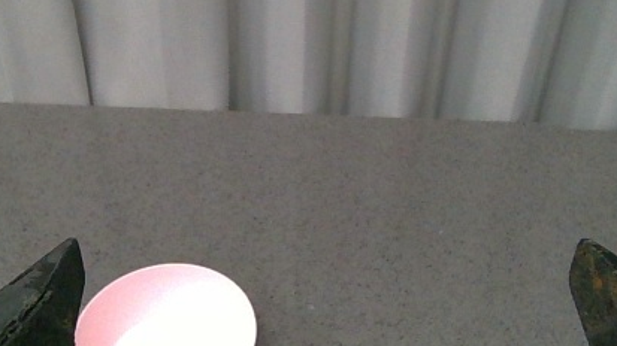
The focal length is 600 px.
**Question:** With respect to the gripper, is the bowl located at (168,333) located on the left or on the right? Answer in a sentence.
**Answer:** Measured against the claw, the bowl located at (168,333) lies left.

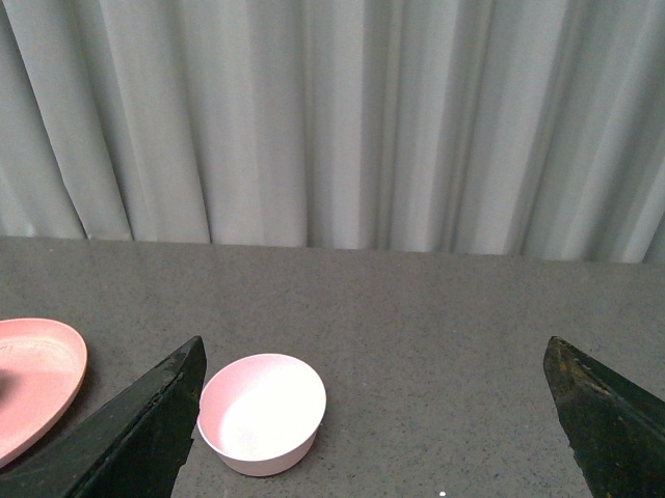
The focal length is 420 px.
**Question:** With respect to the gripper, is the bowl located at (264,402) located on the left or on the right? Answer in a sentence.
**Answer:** Measured against the claw, the bowl located at (264,402) lies left.

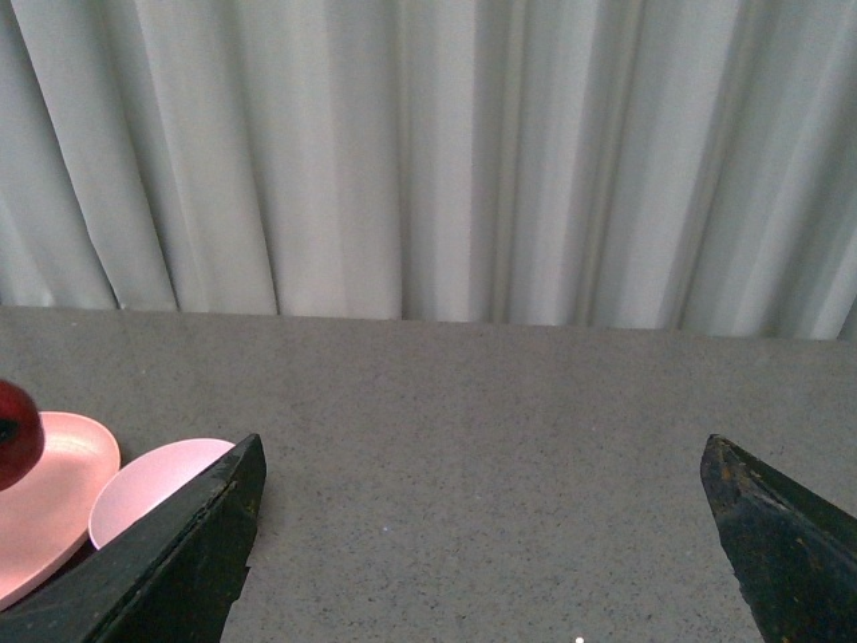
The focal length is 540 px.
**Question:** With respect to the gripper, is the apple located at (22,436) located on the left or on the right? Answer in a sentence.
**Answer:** Measured against the claw, the apple located at (22,436) lies left.

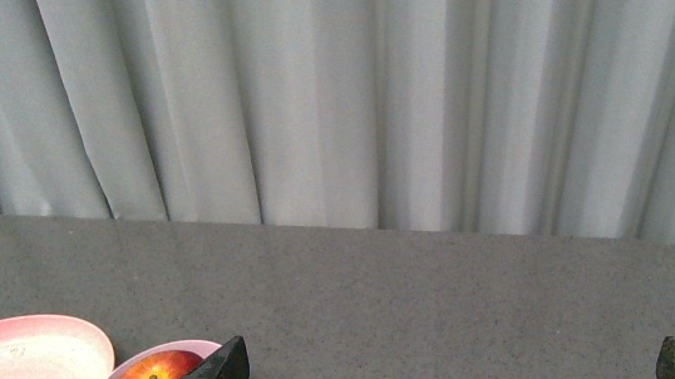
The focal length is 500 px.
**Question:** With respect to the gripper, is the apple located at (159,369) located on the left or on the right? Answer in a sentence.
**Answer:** Measured against the claw, the apple located at (159,369) lies left.

